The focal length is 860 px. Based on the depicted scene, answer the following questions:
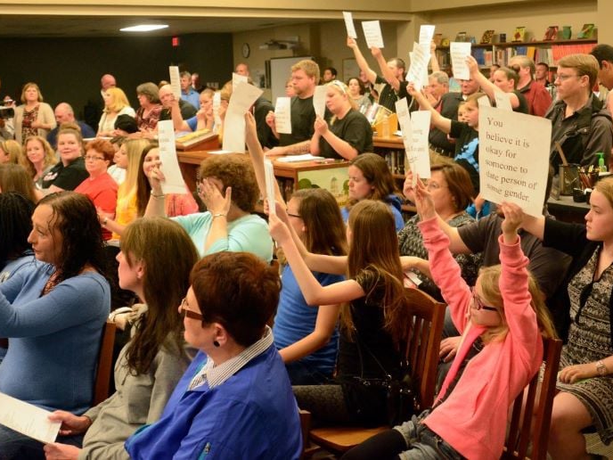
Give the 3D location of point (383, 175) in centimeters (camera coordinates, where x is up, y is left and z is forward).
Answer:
(27, -38, 423)

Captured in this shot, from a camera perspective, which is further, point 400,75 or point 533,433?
point 400,75

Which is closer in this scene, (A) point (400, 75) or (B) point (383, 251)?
(B) point (383, 251)

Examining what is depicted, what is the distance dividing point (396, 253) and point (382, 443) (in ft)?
2.25

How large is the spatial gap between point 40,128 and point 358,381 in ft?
25.3

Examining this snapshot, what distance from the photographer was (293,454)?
6.63ft

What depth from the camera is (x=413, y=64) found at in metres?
6.06

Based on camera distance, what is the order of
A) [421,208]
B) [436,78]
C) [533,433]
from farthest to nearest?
1. [436,78]
2. [421,208]
3. [533,433]

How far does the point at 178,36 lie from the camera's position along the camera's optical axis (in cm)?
1892

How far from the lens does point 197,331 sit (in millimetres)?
2051

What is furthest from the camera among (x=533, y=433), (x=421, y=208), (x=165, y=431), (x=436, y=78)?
(x=436, y=78)

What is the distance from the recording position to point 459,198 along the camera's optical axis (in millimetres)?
3816

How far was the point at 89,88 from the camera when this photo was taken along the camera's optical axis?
18.2 metres

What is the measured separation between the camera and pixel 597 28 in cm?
1168

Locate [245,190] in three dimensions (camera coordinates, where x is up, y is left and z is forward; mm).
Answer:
(173, 266, 3774)

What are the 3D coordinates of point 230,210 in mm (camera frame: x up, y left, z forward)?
(83, 331, 3758)

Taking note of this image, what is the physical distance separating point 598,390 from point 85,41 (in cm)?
1690

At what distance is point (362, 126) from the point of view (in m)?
5.78

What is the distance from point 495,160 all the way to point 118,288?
177 centimetres

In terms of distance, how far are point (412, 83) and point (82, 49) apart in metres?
13.8

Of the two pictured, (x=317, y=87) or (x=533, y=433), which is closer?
(x=533, y=433)

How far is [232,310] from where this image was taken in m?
2.03

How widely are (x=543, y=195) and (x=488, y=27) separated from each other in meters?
11.7
